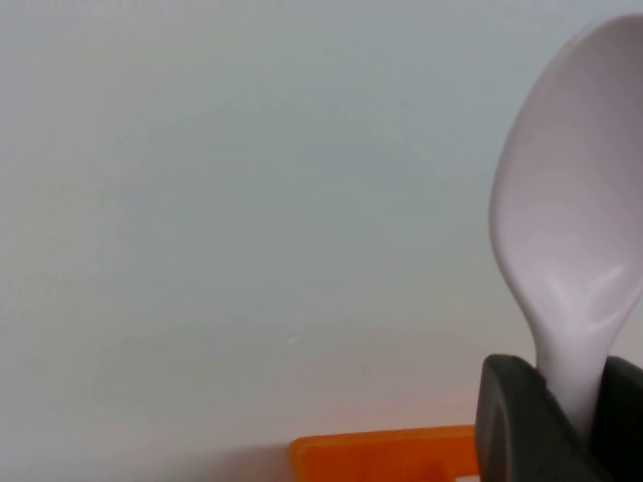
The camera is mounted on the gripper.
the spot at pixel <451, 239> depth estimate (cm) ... 28.8
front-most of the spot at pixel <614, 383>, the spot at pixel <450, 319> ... spot at pixel <614, 383>
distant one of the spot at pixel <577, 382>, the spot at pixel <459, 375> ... spot at pixel <459, 375>
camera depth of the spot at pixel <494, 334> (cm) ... 31.5
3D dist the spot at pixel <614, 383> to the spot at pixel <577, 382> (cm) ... 0.8
